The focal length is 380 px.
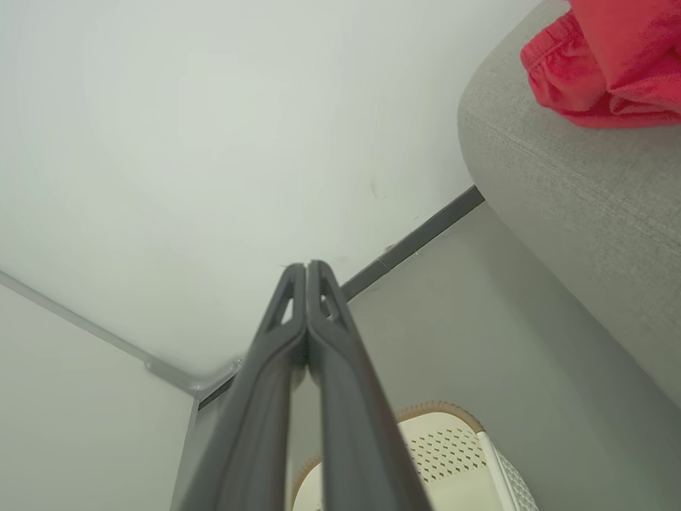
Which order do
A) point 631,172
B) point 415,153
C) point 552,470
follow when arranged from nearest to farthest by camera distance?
point 631,172 < point 552,470 < point 415,153

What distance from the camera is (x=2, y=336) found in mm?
776

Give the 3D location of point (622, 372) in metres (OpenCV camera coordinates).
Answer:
(0.360, 0.151, 0.523)

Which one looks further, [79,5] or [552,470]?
[79,5]

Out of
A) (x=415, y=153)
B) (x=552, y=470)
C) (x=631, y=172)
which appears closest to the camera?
(x=631, y=172)

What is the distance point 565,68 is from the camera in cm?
26.9

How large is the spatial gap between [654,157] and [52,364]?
109.5cm

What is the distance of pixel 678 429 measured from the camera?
0.450 metres

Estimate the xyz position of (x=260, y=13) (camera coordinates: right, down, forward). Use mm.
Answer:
(-134, -400, 660)

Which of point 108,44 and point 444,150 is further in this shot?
point 444,150

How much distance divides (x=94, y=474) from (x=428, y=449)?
71.4 cm

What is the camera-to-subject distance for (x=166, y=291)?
945mm

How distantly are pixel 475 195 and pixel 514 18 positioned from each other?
12.50 inches

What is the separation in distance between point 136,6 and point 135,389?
2.853ft

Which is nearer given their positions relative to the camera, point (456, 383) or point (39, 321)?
point (456, 383)

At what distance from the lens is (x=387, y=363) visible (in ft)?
2.597

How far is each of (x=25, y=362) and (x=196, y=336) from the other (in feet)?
1.352

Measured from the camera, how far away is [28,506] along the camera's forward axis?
0.599 metres

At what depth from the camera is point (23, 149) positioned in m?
0.717

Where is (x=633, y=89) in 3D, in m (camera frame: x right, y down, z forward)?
(0.144, -0.081, 0.214)

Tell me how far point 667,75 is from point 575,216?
0.418 feet

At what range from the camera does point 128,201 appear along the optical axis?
805 millimetres

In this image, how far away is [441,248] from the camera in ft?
2.960
